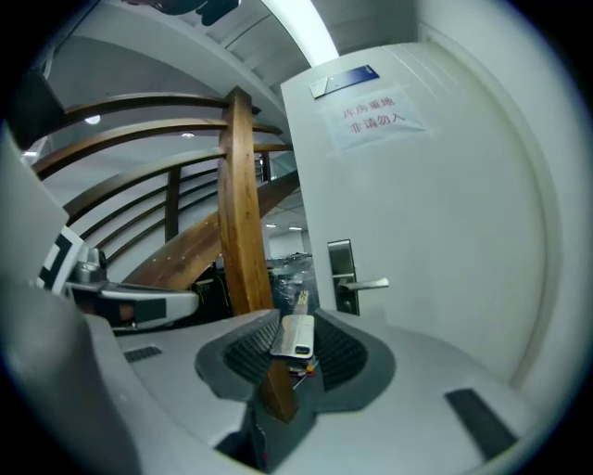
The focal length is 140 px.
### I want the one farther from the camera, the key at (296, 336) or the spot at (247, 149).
the spot at (247, 149)

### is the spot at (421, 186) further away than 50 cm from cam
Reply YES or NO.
NO

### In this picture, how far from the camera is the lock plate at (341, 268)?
approximately 39.4 cm

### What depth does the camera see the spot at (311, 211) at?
approximately 44.5 cm

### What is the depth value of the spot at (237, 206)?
approximately 57.6 cm

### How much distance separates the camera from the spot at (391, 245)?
approximately 33.4 cm

